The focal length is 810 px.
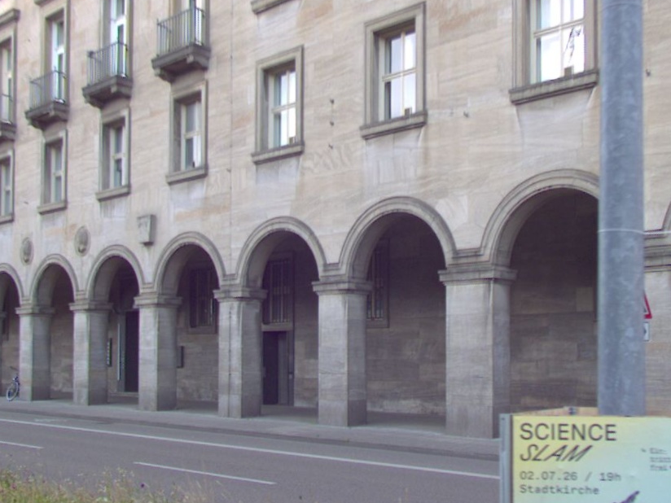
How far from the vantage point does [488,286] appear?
1612 centimetres

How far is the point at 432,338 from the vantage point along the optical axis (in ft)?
69.0

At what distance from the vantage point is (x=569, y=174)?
49.8 ft

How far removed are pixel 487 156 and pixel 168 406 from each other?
39.8ft

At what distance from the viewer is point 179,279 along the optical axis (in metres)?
23.9

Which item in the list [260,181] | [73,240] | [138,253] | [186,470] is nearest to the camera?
[186,470]

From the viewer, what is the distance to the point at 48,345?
2853 cm

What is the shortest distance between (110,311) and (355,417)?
11.2 meters

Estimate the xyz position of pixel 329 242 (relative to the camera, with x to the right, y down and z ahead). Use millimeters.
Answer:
(-136, -178, 19030)

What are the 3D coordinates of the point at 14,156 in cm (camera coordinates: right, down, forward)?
(-1163, -329, 2980)

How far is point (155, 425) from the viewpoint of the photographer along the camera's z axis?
20.1 meters

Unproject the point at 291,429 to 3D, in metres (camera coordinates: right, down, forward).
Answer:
(-1.00, 3.98, 18.38)

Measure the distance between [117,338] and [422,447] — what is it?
18.3 meters

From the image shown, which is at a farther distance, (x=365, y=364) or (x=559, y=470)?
(x=365, y=364)

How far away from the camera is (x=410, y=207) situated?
57.5 feet

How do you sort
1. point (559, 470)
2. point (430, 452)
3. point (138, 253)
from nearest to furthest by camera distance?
point (559, 470)
point (430, 452)
point (138, 253)

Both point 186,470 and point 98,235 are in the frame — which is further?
point 98,235

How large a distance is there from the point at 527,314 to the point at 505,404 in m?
3.75

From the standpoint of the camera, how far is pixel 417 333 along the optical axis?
2130 cm

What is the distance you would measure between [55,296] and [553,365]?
2256 centimetres

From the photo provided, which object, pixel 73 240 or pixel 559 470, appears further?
pixel 73 240

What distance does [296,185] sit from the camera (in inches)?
786

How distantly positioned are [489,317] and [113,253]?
13.4 meters
